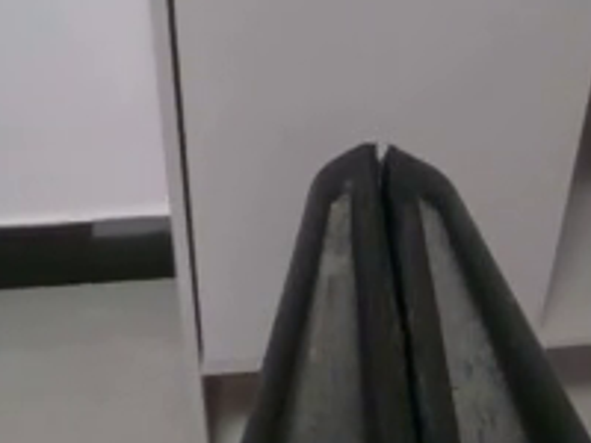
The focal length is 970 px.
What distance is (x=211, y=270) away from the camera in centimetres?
54.2

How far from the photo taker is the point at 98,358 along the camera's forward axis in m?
0.759

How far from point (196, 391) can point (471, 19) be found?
28.7 cm

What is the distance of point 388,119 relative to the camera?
496mm

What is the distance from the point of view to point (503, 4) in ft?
1.525

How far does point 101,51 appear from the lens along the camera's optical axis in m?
0.711

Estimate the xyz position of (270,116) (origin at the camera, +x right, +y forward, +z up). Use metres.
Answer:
(-0.012, 0.485, 0.053)

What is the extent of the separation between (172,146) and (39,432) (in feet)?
1.063

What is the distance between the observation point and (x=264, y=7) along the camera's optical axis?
448 millimetres

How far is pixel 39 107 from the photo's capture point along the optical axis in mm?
732

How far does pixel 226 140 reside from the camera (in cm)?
48.9

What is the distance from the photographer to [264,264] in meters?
0.543

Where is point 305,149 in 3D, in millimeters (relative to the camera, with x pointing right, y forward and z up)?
(6, 500, 38)

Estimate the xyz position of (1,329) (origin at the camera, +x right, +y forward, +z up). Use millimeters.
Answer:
(-238, 778, -87)

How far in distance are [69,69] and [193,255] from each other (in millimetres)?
251

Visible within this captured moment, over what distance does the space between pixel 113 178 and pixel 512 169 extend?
1.194 feet

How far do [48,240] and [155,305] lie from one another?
103mm
